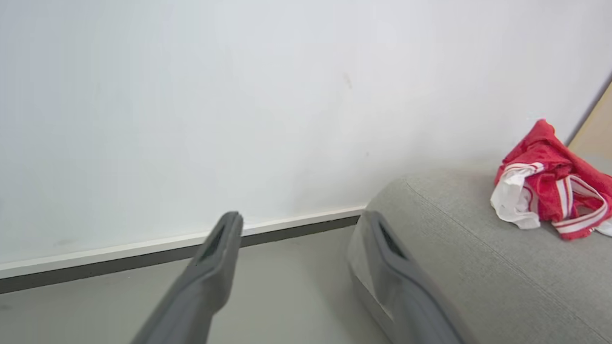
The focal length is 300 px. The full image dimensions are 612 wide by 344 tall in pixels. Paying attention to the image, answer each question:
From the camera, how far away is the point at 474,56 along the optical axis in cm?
80.1

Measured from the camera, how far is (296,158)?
0.691 m

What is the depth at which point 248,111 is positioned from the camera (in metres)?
0.575

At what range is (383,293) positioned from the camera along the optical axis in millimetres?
84

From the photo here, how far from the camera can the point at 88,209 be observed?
1.674 ft

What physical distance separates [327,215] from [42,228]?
0.640m

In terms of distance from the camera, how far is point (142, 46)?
0.440 metres

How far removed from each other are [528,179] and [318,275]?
48.1cm

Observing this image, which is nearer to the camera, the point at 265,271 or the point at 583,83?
the point at 265,271

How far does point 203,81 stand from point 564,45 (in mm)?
1135

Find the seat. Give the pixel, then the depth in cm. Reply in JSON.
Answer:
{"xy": [481, 293], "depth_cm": 39.5}

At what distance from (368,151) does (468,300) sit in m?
0.459

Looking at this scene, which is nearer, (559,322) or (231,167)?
(559,322)

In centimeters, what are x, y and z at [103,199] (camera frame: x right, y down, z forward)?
(-37.1, 5.0, 51.6)

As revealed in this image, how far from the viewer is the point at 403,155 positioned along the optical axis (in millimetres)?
873

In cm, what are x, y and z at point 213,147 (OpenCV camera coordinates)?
(-18.1, -4.8, 57.7)

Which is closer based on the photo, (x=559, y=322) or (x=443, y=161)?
(x=559, y=322)

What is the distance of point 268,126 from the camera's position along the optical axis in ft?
2.009
